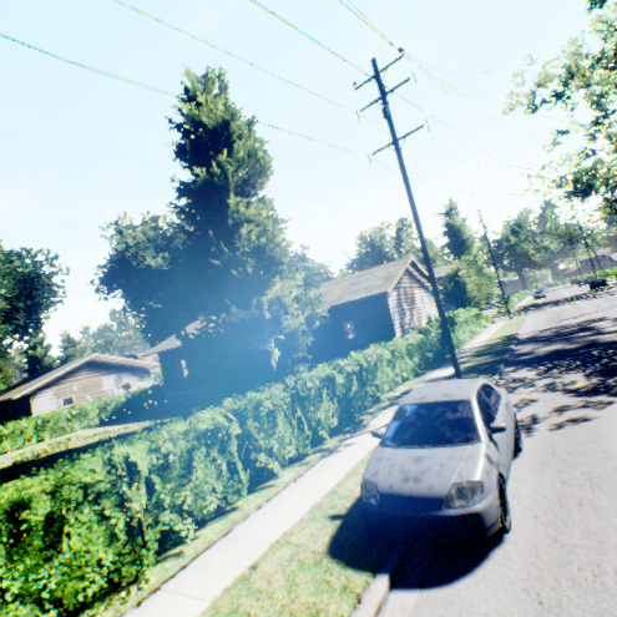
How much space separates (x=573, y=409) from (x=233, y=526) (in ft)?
27.4

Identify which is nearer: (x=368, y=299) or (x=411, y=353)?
(x=411, y=353)

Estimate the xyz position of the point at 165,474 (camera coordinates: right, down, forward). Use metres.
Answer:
(-2.54, 2.91, 7.11)

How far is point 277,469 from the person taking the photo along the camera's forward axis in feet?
31.1

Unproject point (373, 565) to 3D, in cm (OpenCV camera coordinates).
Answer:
(83, 331, 536)

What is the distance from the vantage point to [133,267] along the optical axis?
147 ft

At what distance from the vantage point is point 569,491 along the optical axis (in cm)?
630

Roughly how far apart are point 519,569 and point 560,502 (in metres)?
1.70

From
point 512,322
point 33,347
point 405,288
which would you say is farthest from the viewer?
point 33,347

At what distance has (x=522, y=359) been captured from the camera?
59.6 feet

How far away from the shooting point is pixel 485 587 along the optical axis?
15.4 feet

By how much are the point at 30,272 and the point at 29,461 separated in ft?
73.9

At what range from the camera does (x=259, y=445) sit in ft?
31.1

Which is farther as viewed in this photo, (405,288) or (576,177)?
(576,177)

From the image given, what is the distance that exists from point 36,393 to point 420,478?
35.5 m

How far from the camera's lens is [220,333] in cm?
2256

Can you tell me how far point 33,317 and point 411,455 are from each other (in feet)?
143

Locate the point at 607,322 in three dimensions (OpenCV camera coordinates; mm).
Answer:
(17483, 747, 23921)

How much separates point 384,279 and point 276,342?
756 cm

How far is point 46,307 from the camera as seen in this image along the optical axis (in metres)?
39.0

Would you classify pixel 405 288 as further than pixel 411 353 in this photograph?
Yes

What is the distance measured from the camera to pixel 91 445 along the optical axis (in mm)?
21344

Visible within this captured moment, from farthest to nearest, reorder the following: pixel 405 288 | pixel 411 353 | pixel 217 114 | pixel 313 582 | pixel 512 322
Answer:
pixel 512 322, pixel 405 288, pixel 217 114, pixel 411 353, pixel 313 582
